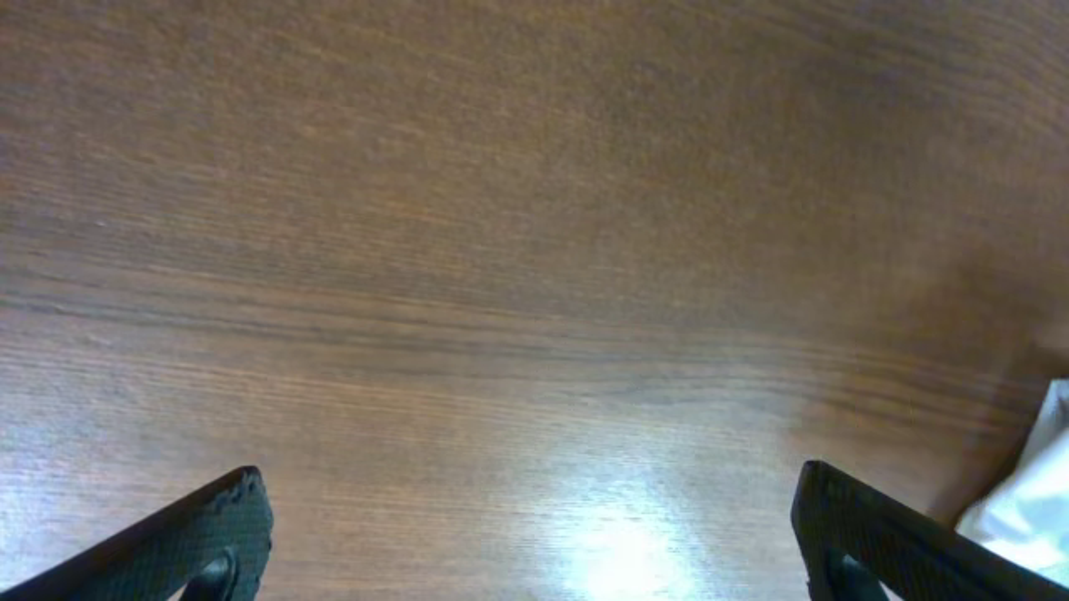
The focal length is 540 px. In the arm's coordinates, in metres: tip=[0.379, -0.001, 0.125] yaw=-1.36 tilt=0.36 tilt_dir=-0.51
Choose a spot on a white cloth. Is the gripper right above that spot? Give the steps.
White cloth: at (1014, 523)
Going straight down, the gripper lands at: (456, 320)
Gap right in the image ≈ 0.350 m
Gap up in the image ≈ -0.151 m
Image right, in the arm's axes = (cos(yaw), sin(yaw)) = (cos(-1.36), sin(-1.36)) = (0.209, -0.978)
Image up, in the arm's axes = (-sin(yaw), cos(yaw)) = (0.978, 0.209)
Move = gap right * image right + gap up * image up = 0.350 * (0.209, -0.978) + (-0.151) * (0.978, 0.209) = (-0.075, -0.374) m
Target = tip + move = (0.379, -0.001) + (-0.075, -0.374) = (0.304, -0.375) m
Length of the move = sqrt((-0.075)^2 + (-0.374)^2) = 0.381 m
Lined up (within 0.02 m)? 0.381 >= 0.02, so no
